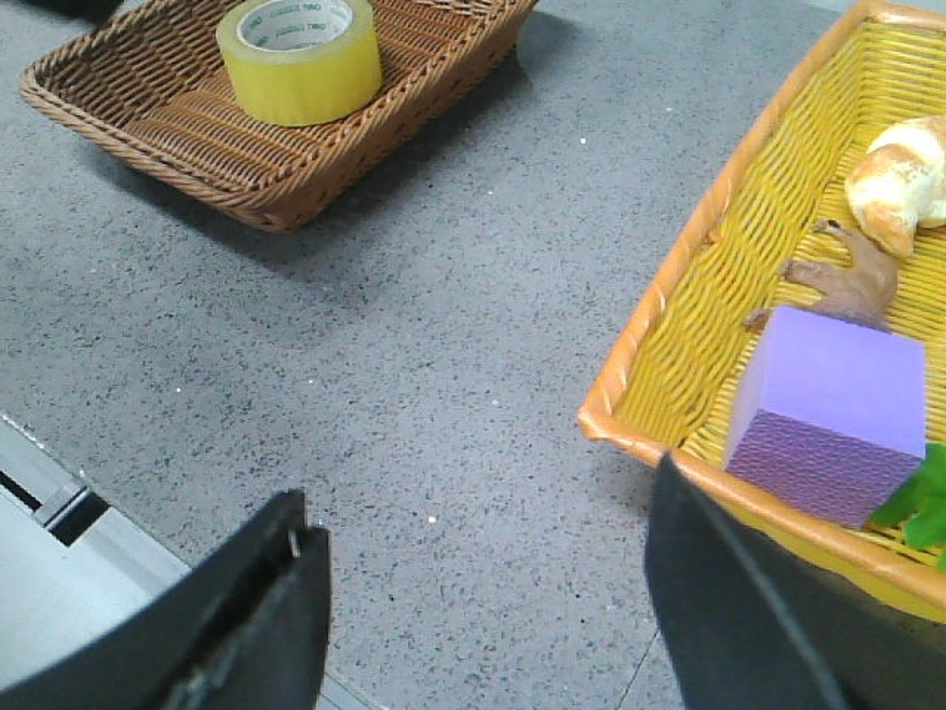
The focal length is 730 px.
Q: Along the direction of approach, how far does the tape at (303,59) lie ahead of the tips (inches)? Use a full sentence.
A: The gripper's remaining advance to be level with the tape at (303,59) is 16.6 in.
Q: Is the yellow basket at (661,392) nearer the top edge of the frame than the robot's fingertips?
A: Yes.
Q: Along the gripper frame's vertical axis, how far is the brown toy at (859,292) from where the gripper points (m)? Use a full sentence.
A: The gripper's vertical error to the brown toy at (859,292), expressed in its own frame, is 0.036 m down.
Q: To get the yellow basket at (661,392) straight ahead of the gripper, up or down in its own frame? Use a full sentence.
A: In the tool frame, the vertical direction toward the yellow basket at (661,392) is down.
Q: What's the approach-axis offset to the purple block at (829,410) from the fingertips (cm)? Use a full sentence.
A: Along the tool axis, the purple block at (829,410) sits beyond the tool tip by 15.7 cm.
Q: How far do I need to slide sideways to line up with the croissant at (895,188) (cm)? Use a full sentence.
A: In the left-right direction, the croissant at (895,188) is displaced from the claw by 22.9 cm right.
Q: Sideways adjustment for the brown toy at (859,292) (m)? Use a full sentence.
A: Taken left-right from the claw, the brown toy at (859,292) is located 0.190 m right.
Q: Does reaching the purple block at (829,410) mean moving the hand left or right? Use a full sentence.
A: The purple block at (829,410) lies to the gripper's right.
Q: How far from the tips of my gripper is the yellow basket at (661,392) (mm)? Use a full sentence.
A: The yellow basket at (661,392) sits 226 mm from the gripper's fingertips.
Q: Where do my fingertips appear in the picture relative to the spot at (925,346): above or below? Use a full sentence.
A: The fingertips appear below the spot at (925,346) in the picture.
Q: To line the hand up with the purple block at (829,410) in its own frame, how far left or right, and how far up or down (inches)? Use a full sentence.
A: To line the gripper up with the purple block at (829,410) in its own frame, it should move 5.3 in right and 2.1 in down.
